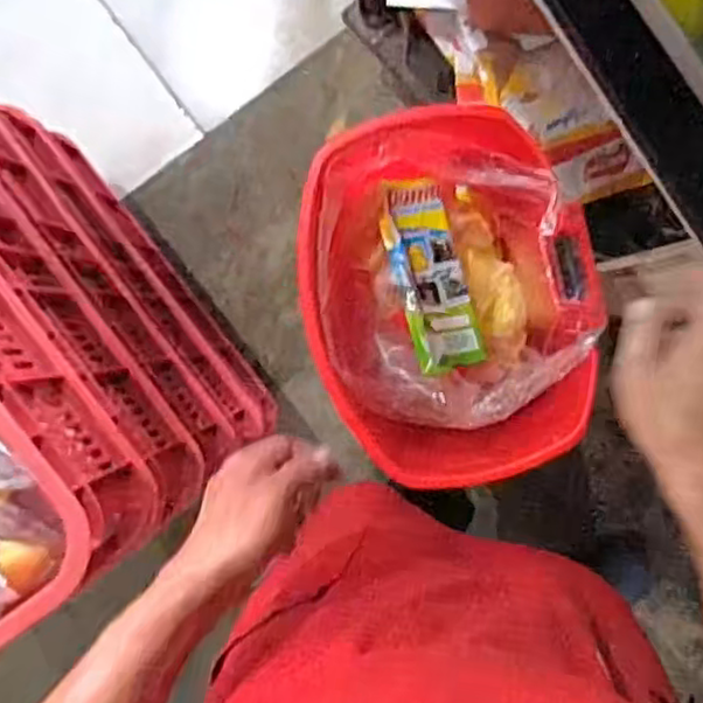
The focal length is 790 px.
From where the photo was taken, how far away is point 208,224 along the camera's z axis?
1455mm

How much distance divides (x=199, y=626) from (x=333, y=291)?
1.406 ft

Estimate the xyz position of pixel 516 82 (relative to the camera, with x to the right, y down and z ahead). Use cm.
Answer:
(23.0, -37.0, 105.8)

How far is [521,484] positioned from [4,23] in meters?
1.182

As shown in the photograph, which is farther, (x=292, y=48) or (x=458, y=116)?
(x=292, y=48)

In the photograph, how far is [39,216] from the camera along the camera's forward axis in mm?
970

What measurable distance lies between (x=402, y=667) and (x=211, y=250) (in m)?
1.131

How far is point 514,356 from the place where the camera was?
940 mm

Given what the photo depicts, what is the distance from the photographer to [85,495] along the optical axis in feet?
2.078

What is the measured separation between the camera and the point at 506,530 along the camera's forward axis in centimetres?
134.9

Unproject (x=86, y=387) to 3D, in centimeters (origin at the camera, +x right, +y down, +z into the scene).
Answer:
(-23.3, 3.2, 76.0)

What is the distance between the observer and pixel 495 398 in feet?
2.702

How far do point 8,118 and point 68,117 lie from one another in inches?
16.03

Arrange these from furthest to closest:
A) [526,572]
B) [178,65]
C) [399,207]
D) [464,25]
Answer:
1. [178,65]
2. [464,25]
3. [399,207]
4. [526,572]

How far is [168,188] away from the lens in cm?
146.2

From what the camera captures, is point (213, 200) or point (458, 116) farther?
point (213, 200)

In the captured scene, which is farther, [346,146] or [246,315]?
[246,315]

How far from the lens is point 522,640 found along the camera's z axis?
53.5 centimetres

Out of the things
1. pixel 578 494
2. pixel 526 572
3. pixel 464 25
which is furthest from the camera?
pixel 578 494

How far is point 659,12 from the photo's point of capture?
0.393m

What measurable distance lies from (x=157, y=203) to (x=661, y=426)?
46.83 inches

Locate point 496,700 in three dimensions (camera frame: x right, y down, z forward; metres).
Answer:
(0.071, 0.167, 0.371)

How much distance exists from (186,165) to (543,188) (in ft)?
2.682
